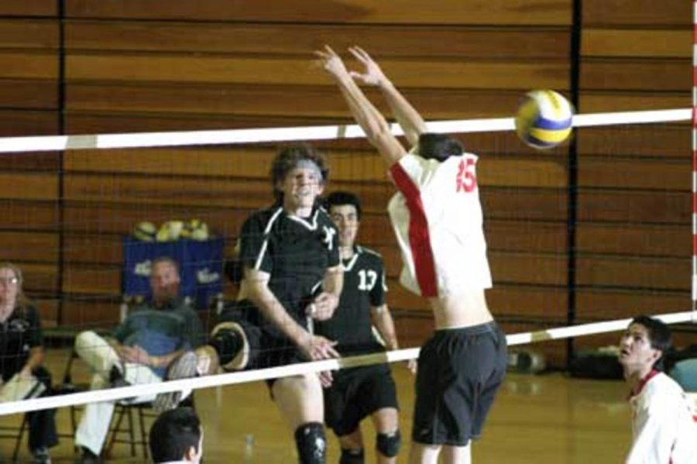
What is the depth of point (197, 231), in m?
20.768
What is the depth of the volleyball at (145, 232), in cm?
2092.4
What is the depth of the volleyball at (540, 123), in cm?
1274.7
